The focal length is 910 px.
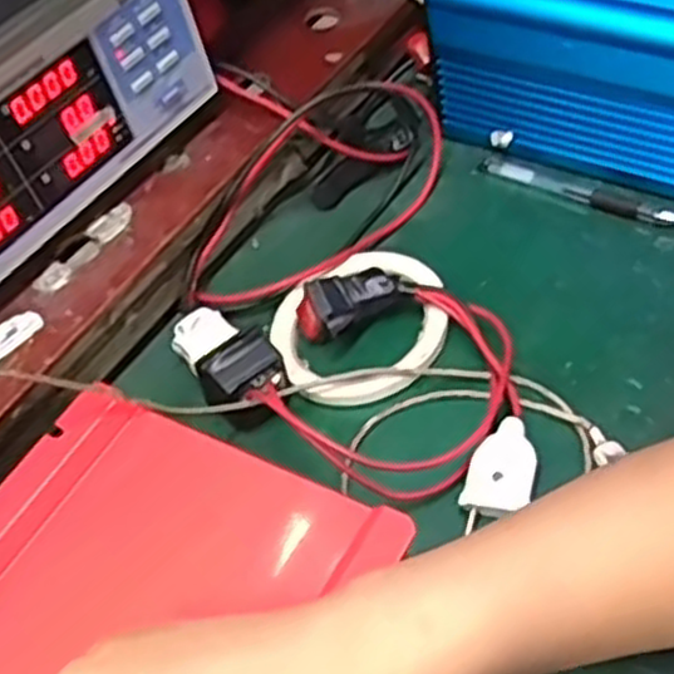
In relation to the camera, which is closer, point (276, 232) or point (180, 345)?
point (180, 345)

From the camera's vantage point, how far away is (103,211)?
51.4cm

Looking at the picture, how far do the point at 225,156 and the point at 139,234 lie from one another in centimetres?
7.1

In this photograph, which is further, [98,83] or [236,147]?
[236,147]

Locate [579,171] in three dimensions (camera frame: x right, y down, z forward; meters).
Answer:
(0.150, -0.102, 0.548)

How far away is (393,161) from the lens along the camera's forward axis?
1.865 feet

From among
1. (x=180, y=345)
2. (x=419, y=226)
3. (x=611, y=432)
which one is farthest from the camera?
(x=419, y=226)

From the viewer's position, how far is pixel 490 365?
46.1cm

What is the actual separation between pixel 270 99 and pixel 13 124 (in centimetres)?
15.4

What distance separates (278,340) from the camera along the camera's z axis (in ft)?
1.659

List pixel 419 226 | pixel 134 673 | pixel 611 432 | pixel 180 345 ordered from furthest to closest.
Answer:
pixel 419 226 → pixel 180 345 → pixel 611 432 → pixel 134 673

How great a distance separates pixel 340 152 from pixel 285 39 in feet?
0.324

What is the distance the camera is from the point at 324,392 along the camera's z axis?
0.473 m

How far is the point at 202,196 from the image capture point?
517 millimetres

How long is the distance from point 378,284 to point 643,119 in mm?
177

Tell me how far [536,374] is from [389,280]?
3.67 inches

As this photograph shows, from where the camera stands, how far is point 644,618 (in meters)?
0.309

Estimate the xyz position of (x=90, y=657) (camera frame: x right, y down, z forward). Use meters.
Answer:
(-0.075, 0.100, 0.289)

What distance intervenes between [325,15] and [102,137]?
0.201 m

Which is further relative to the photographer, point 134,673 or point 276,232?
point 276,232

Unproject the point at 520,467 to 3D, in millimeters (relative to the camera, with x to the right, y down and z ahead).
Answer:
(86, 61, 414)

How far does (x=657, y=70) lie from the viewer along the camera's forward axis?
1.538ft

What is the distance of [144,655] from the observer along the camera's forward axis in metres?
0.283
